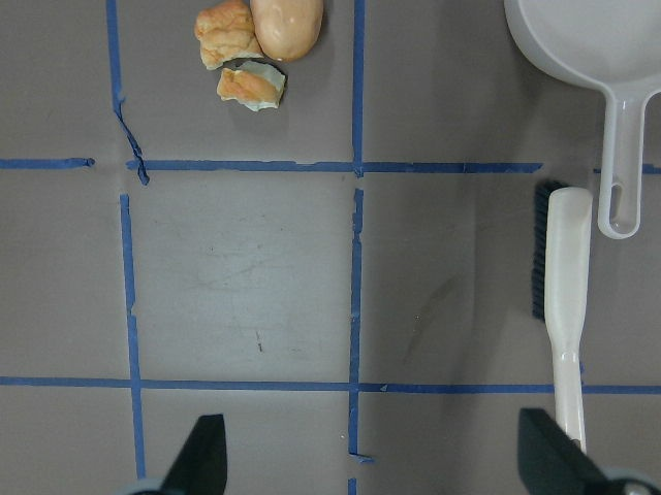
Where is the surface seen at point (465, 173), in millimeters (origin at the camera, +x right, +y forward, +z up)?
(126, 481, 73)

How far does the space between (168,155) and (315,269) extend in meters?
0.188

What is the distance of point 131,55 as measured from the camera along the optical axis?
1.515 feet

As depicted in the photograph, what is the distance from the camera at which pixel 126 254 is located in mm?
506

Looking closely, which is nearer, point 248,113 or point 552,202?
point 552,202

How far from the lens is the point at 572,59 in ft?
1.473

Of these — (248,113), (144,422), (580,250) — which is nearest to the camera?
(580,250)

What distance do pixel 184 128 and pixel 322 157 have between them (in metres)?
0.139

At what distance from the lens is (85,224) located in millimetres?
499

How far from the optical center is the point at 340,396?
53.8 cm

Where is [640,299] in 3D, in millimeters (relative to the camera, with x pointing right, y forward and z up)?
(320, 510, -56)

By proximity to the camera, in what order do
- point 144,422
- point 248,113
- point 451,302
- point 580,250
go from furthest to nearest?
1. point 144,422
2. point 451,302
3. point 248,113
4. point 580,250

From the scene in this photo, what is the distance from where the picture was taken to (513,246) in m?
0.498

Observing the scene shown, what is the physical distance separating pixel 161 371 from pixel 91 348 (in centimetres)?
8.0

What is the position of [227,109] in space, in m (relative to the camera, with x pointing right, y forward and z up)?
(-0.109, 0.474, 0.135)

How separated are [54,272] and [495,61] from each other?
1.625 feet

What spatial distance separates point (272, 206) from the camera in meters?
0.492

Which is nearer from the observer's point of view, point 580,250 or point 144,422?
point 580,250

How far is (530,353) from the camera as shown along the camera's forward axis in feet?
1.727

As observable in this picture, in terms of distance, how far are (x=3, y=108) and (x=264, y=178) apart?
264 mm

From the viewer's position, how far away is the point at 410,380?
1.756 ft

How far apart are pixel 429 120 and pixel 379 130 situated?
0.049 m

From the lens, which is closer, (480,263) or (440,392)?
(480,263)
